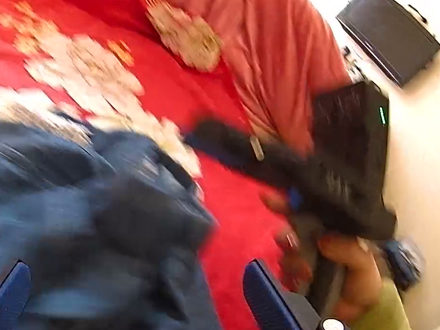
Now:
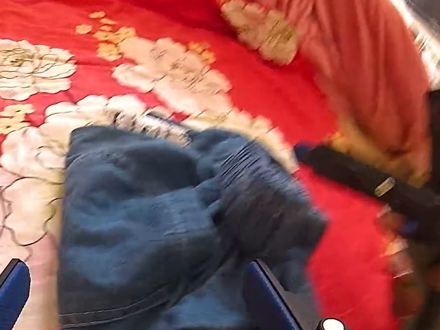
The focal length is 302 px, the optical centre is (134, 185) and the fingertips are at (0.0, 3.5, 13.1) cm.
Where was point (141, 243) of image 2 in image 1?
[27, 238]
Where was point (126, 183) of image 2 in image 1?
[20, 179]
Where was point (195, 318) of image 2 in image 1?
[76, 310]
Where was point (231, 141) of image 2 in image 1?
[132, 143]
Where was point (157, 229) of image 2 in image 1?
[43, 225]
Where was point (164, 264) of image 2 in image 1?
[47, 259]
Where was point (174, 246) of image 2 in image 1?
[57, 241]
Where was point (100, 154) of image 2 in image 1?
out of view
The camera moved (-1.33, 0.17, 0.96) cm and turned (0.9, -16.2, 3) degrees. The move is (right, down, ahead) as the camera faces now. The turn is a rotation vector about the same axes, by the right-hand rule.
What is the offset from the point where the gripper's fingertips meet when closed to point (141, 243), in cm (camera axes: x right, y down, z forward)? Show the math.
Same point in image 1: (27, 238)
Lens distortion: too large to triangulate
Estimated depth ≈ 15.0 cm
Right of the camera = (x − centre x) × depth ÷ focal length = (141 − 134) × 15.0 ÷ 302 = 0.3 cm
Down from the camera = (y − centre y) × depth ÷ focal length = (243 − 185) × 15.0 ÷ 302 = 2.9 cm
Offset = (right, down, depth) − fingertips = (0.3, 2.9, 15.0) − (0.0, 3.5, 13.1) = (0.3, -0.6, 1.9) cm
Is that point where the fingertips would close? no
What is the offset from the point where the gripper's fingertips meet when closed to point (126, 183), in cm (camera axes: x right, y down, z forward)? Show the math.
Same point in image 1: (20, 179)
Lens distortion: too large to triangulate
Estimated depth ≈ 18.0 cm
Right of the camera = (x − centre x) × depth ÷ focal length = (126 − 134) × 18.0 ÷ 302 = -0.5 cm
Down from the camera = (y − centre y) × depth ÷ focal length = (183 − 185) × 18.0 ÷ 302 = -0.1 cm
Offset = (right, down, depth) − fingertips = (-0.5, -0.1, 18.0) − (0.0, 3.5, 13.1) = (-0.5, -3.6, 4.9) cm
Is that point where the fingertips would close? no
